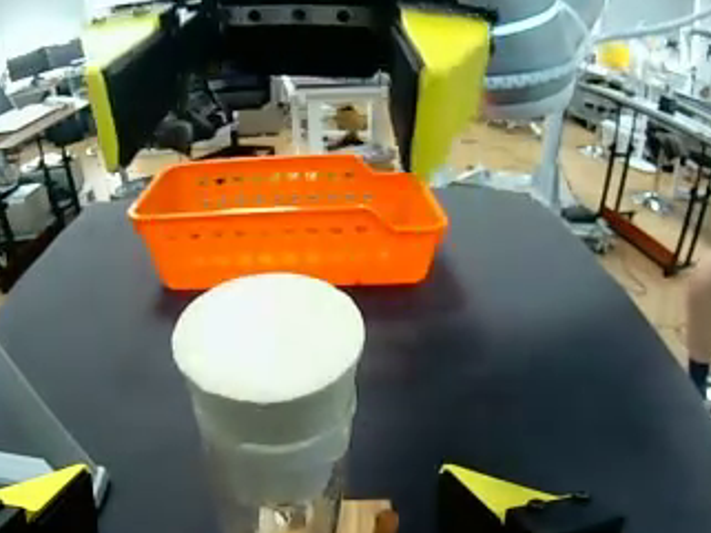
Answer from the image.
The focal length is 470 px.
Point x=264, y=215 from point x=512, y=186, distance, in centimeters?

about 227.7 centimeters

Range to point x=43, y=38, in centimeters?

about 424.8 centimeters

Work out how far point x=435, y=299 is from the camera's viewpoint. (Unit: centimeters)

about 44.4 centimeters

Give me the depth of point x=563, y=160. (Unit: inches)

about 138.9 inches

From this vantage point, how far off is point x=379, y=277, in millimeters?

about 451 millimeters

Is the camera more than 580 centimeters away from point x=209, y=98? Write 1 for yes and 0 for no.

0

